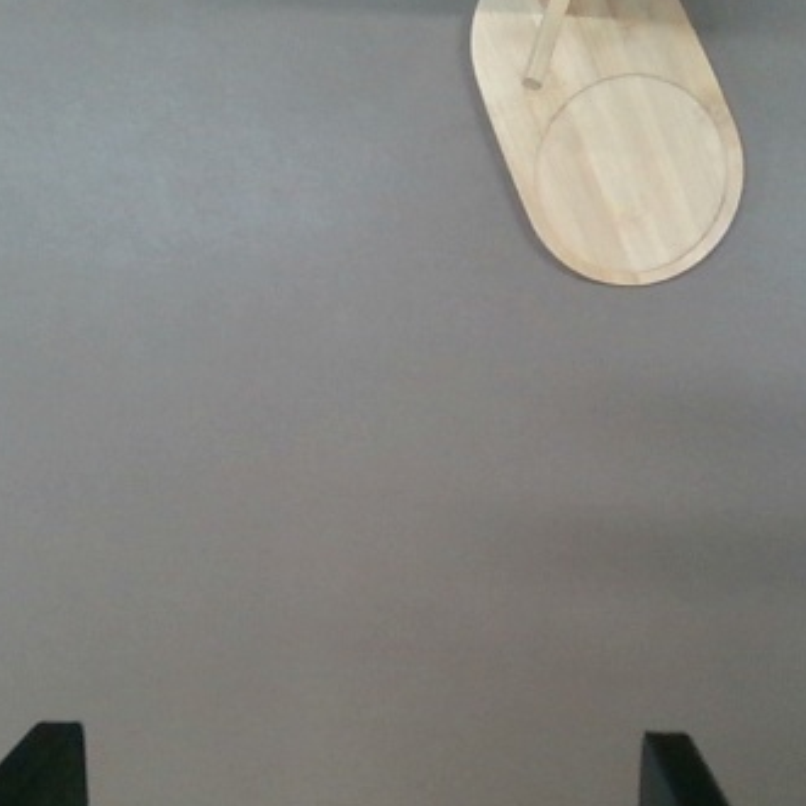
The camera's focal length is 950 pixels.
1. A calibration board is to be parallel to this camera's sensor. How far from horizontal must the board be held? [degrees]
around 8 deg
